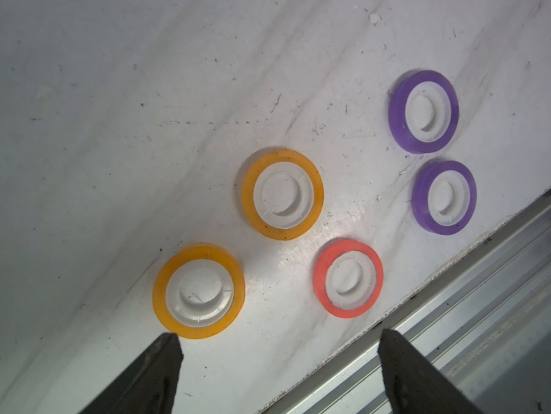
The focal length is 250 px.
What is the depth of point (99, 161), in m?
0.133
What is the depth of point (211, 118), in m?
0.145
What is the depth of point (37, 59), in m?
0.122
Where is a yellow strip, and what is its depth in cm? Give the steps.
Location: (203, 251)
Edges: (160, 320), (238, 264)
Span in pixels = √((238 − 160)² + (320 − 264)²) = 96 px
True span ≈ 5.5 cm
Distance from the camera = focal length × true span ÷ span in pixels = 250 × 5.5 ÷ 96 = 14.3 cm
